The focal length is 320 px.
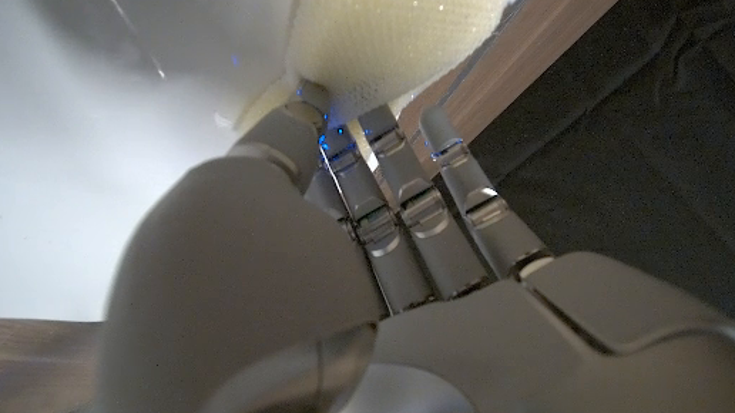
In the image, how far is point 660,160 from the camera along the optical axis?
0.406 metres

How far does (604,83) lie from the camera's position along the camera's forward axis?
0.428 meters

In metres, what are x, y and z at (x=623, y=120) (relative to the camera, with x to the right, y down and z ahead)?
(0.343, -0.105, 0.424)

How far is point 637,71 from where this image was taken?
0.397 meters

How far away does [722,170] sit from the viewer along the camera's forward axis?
0.362 metres

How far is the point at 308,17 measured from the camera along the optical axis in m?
0.101

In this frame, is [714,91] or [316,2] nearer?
[316,2]

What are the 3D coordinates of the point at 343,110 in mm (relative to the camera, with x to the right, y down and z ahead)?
(-9, -33, 120)

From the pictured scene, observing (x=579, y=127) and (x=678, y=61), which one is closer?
(x=678, y=61)

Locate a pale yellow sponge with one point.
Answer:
(400, 20)

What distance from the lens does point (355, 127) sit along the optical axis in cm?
12.4

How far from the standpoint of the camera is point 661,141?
399 millimetres

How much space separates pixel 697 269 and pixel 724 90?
0.213m

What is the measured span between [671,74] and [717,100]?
51 millimetres

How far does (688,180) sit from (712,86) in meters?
0.102

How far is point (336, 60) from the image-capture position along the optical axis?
0.108 meters

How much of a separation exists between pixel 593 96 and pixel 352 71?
0.471 metres

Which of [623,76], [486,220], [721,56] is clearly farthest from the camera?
[623,76]
